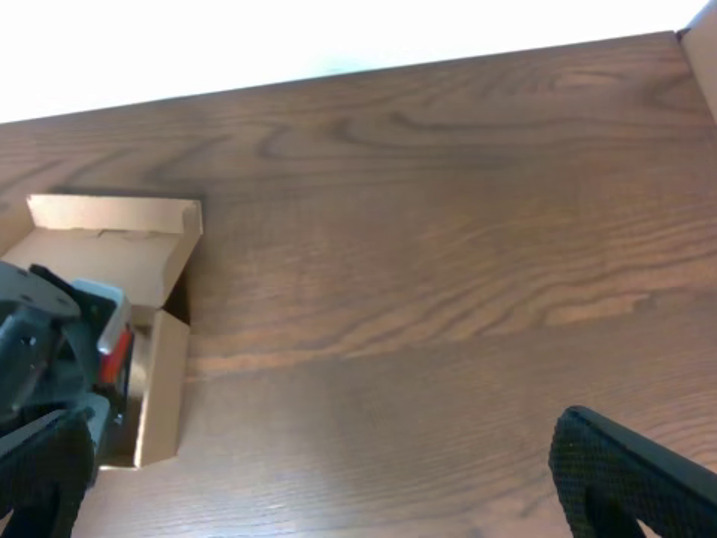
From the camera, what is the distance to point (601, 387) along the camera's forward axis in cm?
52.8

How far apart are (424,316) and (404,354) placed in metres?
0.049

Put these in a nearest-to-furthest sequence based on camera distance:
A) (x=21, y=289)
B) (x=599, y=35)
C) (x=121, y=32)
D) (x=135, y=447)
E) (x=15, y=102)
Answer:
(x=21, y=289) → (x=135, y=447) → (x=121, y=32) → (x=15, y=102) → (x=599, y=35)

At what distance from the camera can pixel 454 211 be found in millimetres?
574

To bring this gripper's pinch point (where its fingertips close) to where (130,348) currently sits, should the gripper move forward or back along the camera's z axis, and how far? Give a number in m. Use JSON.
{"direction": "forward", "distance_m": 0.253}

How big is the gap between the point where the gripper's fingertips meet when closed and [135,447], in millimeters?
367

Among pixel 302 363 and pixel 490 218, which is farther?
pixel 490 218

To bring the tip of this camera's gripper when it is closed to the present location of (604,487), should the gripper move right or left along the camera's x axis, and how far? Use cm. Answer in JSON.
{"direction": "right", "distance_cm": 4.8}

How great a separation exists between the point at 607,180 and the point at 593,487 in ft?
1.935

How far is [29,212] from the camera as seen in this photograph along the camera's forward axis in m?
0.520

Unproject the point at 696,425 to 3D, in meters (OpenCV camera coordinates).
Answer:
(0.346, 0.160, 0.524)

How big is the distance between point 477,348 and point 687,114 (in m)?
0.407

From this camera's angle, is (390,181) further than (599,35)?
No

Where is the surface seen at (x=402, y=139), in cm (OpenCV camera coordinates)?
(5.3, -15.8, 59.6)

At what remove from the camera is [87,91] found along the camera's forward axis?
1.820 ft

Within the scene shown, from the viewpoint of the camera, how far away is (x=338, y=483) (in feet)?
1.586

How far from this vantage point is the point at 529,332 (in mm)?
540

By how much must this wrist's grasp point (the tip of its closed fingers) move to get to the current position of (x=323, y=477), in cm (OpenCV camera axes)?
(-2.8, 17.4, 39.0)

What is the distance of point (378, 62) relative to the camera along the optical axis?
61.2 centimetres

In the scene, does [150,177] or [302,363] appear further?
[150,177]

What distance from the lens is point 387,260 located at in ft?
1.811

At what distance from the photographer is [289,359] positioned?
51.4 cm

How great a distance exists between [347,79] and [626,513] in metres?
0.607

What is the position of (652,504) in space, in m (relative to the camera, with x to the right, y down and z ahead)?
(0.041, 0.033, 0.071)

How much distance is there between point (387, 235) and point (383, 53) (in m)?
0.231

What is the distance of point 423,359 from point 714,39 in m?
0.528

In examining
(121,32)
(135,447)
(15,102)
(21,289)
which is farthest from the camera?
(15,102)
